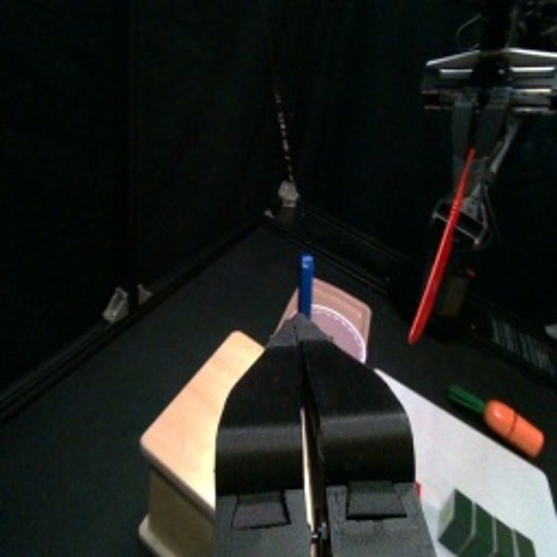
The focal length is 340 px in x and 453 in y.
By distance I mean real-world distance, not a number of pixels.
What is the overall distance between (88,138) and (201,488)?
11.60 inches

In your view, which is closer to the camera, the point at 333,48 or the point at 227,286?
the point at 227,286

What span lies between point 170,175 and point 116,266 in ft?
0.408

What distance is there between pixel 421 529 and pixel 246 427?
4.0 centimetres

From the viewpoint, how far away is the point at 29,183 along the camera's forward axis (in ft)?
1.031

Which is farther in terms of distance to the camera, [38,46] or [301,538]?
[38,46]

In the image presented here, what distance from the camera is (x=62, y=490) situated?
30.8 centimetres

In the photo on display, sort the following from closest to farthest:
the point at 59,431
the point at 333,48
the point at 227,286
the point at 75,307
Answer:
1. the point at 59,431
2. the point at 75,307
3. the point at 227,286
4. the point at 333,48

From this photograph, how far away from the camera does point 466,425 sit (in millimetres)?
499

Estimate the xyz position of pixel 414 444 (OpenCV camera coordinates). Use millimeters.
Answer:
(30, 26, 73)

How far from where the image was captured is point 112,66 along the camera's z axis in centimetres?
35.7

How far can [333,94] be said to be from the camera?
81.3 centimetres

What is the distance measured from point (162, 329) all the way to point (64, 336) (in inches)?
4.74

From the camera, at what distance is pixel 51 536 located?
28.3cm

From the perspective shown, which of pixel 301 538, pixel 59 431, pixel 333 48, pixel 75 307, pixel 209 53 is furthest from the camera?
pixel 333 48

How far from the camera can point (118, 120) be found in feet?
1.252

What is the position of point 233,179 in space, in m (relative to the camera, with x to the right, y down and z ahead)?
(-0.087, -0.152, 0.647)

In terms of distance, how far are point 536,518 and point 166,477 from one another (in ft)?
1.509

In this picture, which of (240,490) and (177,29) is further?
(177,29)

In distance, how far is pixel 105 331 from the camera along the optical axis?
43.2 cm

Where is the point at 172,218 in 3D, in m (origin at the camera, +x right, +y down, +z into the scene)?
(-0.163, -0.076, 0.515)

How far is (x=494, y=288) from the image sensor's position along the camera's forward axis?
2.618ft

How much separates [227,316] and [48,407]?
0.813 feet
